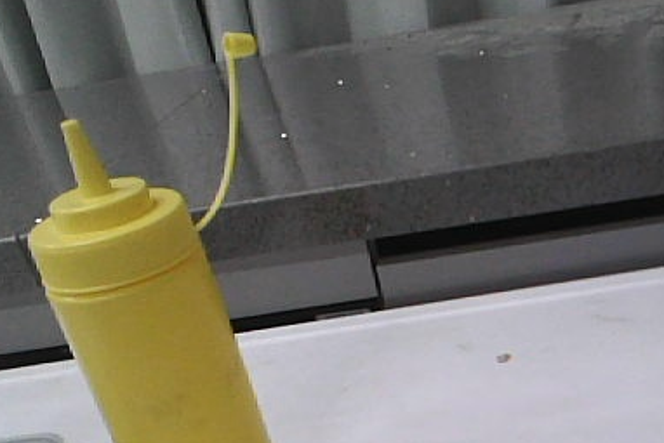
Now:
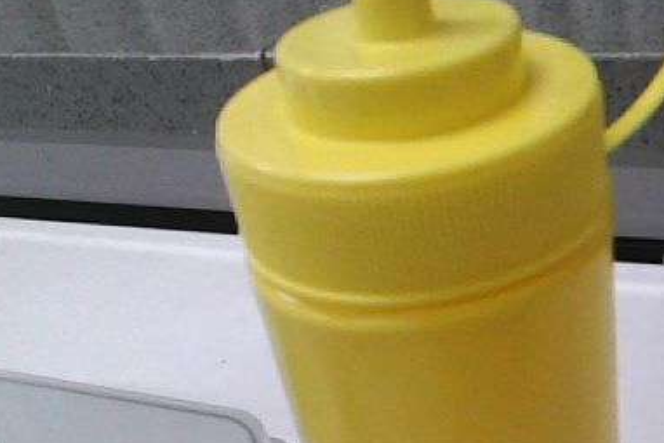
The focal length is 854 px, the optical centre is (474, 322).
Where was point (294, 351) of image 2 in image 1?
[75, 317]
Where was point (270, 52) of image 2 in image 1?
[22, 236]
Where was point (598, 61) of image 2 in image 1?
[240, 206]
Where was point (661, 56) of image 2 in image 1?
[275, 198]
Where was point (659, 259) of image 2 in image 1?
[313, 318]
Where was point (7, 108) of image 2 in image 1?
out of view
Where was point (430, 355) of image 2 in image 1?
[130, 303]
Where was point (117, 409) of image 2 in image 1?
out of view
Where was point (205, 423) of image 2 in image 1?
out of view
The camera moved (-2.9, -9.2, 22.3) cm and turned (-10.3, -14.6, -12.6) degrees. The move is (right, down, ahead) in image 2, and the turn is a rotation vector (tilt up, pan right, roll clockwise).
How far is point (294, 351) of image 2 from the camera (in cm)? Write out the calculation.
In image 1: (75, 317)
Lens distortion: small
Without the rotation = (75, 317) rotated by (10.3, 14.6, 12.6) degrees = (335, 109)
Shift in y = 109 - 351 = -242 px
Pixels from centre = 109 - 322 = -213 px
Depth = (focal length × move down - pixels from centre × move ahead) / shift = (854 × (-9.2) - (-213) × 22.3) / (-242) = (-7856.8 - (-4749.9)) / (-242) = -3106.9 / (-242) = 12.8 cm
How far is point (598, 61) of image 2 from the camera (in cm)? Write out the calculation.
In image 1: (240, 206)
Lens distortion: small
Without the rotation = (240, 206) rotated by (10.3, 14.6, 12.6) degrees = (505, 25)
Shift in x = 505 - 598 = -93 px
Pixels from centre = 505 - 474 = 31 px
Depth = (focal length × move right - pixels from centre × move ahead) / shift = (854 × (-2.9) - 31 × 22.3) / (-93) = (-2476.6 - 691.3) / (-93) = -3167.9 / (-93) = 34.1 cm
